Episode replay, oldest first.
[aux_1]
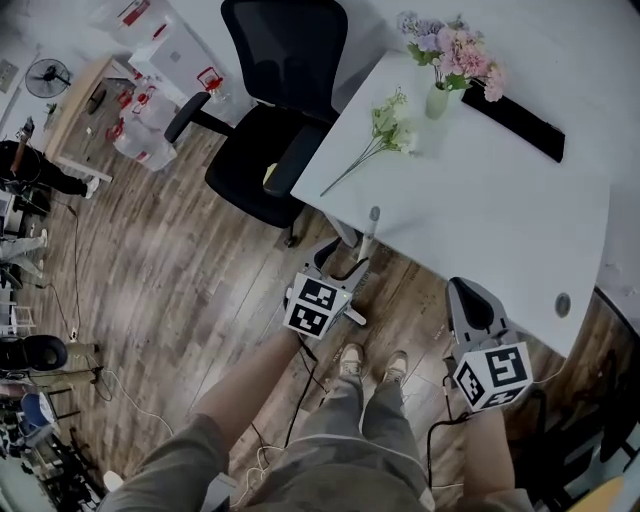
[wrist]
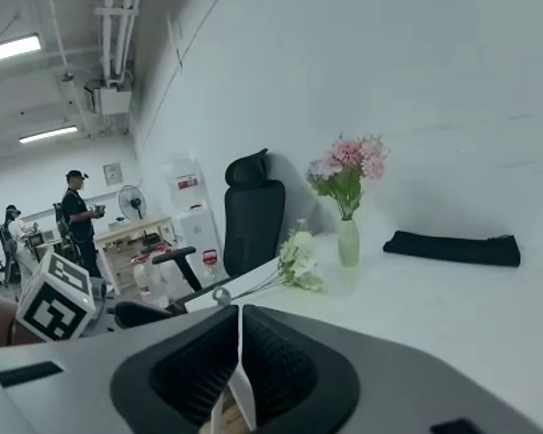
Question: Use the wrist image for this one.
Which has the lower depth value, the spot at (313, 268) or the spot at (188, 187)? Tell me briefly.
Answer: Going with the spot at (313, 268).

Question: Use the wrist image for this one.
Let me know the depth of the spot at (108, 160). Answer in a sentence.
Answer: I'd say 3.93 m.

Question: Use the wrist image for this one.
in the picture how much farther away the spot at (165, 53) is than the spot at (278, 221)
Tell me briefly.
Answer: 0.70 m.

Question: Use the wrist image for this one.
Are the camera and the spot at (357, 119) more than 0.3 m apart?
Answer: Yes

